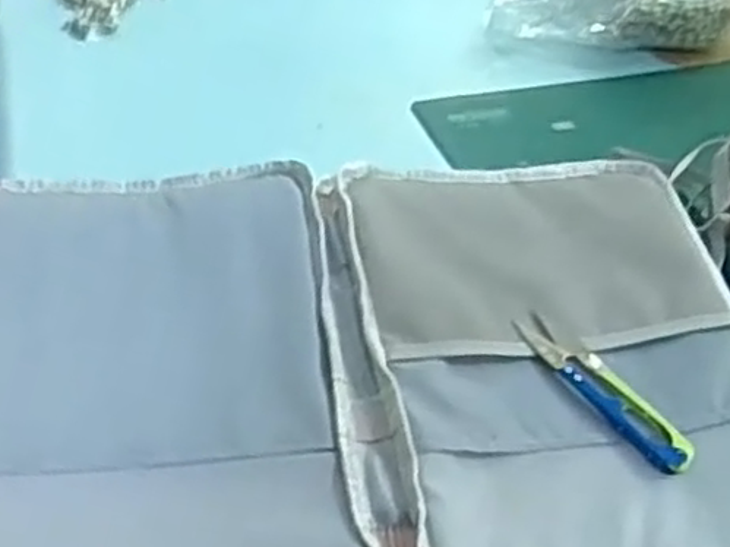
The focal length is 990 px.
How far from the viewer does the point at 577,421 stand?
0.51 metres

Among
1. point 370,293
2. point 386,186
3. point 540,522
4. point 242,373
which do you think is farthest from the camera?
point 386,186

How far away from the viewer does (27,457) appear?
0.46 metres

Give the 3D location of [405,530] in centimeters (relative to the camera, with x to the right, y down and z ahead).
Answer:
(1.9, 11.8, 44.6)

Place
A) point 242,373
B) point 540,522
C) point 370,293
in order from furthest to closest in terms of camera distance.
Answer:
point 370,293
point 242,373
point 540,522

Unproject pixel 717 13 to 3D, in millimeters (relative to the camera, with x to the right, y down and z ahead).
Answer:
(326, -240, 943)

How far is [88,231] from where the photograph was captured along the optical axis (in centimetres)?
54.6

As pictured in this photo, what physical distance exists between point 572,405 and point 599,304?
0.08 meters

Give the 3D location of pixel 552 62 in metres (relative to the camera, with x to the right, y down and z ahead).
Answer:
(0.172, -0.194, 0.929)

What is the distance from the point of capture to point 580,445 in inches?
19.60

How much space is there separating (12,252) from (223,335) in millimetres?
128

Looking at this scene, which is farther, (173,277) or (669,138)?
(669,138)

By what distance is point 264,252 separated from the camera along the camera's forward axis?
54.8 centimetres

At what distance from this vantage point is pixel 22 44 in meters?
0.88

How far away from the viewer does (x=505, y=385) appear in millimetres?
521

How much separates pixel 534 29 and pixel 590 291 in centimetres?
45.8

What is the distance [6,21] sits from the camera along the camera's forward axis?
902 millimetres

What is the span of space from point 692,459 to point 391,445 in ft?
0.49

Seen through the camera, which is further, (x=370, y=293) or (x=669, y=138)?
(x=669, y=138)

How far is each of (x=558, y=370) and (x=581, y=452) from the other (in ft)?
0.18

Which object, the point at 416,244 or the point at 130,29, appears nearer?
the point at 416,244

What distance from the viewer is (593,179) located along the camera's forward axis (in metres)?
0.64

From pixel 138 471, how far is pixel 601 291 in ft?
0.93
